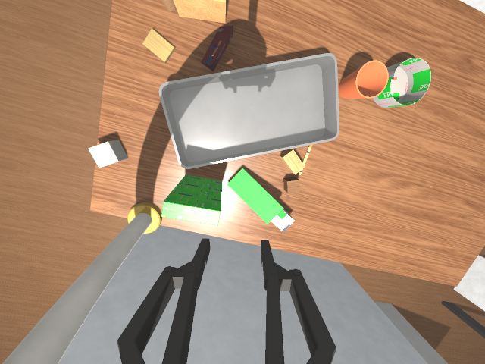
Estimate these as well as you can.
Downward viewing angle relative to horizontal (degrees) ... 73
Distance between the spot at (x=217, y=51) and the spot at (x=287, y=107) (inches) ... 8.5
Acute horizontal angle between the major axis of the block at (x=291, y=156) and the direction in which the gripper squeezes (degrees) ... 52
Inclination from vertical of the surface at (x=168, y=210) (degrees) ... 90
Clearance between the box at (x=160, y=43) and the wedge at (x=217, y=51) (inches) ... 2.5
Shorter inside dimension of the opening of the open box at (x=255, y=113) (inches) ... 7.3
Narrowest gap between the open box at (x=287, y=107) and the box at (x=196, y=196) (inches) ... 1.3
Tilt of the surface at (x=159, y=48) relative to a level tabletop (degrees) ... 0
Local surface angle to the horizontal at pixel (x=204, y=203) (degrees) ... 90
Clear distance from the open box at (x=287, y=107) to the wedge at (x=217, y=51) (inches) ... 0.8
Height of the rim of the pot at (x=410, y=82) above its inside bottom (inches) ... 2.3
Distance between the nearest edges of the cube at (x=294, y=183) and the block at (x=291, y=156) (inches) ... 0.6
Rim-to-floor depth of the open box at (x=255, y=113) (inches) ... 2.4
